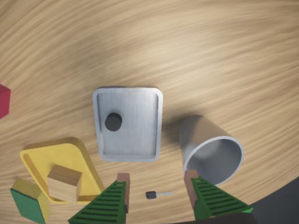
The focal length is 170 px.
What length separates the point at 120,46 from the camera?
0.185m

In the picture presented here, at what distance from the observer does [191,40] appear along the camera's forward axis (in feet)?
0.610

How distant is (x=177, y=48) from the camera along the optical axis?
18.9 cm

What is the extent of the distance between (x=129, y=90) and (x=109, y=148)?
94mm

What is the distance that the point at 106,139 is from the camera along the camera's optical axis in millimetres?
226

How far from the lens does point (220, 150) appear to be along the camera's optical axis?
19.9 cm

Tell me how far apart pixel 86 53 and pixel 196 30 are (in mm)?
137

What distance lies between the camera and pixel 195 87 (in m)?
0.208

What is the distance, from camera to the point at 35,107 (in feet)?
0.677

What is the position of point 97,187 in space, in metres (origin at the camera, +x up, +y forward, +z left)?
(-0.122, 0.241, 0.083)

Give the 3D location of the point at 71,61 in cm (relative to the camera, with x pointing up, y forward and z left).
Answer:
(6.4, 18.8, 9.7)

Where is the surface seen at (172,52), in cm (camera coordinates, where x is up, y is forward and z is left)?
(7.1, 19.1, -2.8)

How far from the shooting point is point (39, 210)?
0.242 m

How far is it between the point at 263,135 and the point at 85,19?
0.323 metres

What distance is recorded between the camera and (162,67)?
197 mm

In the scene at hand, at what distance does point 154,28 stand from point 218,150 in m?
0.172

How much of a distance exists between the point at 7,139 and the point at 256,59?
0.431 metres
